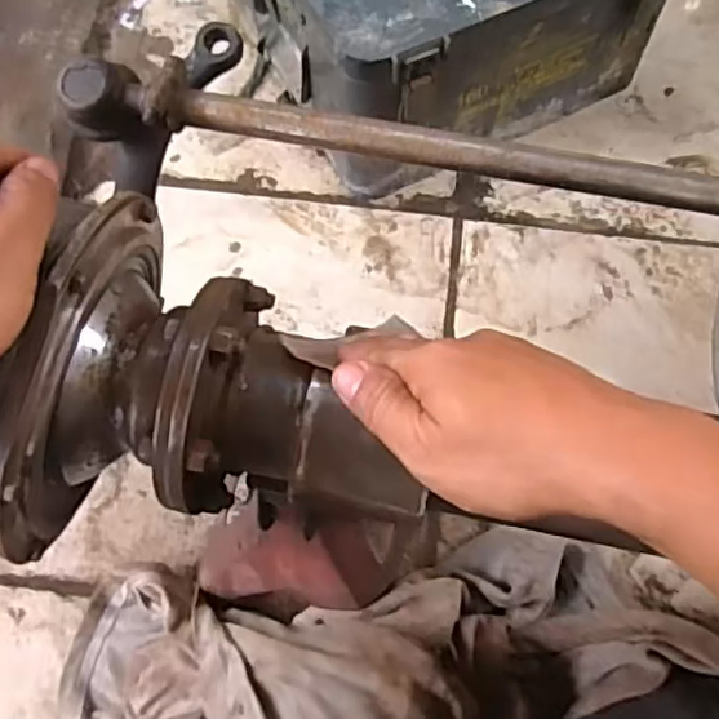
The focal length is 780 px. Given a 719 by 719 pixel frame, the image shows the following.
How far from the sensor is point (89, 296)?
1.220 feet

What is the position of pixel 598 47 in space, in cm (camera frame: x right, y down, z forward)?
(23.8, -31.1, 73.7)

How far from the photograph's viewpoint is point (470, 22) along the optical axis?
615 millimetres

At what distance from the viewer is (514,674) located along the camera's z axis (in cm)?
61.4

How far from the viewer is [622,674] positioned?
60.7 cm

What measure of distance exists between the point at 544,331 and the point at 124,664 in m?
0.468

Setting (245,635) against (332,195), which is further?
(332,195)

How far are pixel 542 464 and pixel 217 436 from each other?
0.180m

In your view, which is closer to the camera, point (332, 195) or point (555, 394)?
point (555, 394)

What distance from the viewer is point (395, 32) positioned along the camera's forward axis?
609 mm

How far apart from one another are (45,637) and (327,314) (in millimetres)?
361

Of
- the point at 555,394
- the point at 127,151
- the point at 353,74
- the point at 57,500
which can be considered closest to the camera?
the point at 555,394

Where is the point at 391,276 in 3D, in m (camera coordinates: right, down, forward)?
(0.033, -0.085, 0.778)

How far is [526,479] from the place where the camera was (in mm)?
278

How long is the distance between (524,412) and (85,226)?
0.724 feet

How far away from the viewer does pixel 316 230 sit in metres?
0.796

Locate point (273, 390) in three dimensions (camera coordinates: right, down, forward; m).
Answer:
(-0.043, 0.014, 0.391)

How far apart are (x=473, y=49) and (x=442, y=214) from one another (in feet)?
0.664

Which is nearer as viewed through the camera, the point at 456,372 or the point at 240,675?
the point at 456,372

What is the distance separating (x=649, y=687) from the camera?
59.7 centimetres

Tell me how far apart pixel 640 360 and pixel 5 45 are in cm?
75.5

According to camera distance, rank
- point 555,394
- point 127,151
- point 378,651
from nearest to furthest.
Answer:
point 555,394
point 127,151
point 378,651

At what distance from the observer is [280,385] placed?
1.281 feet
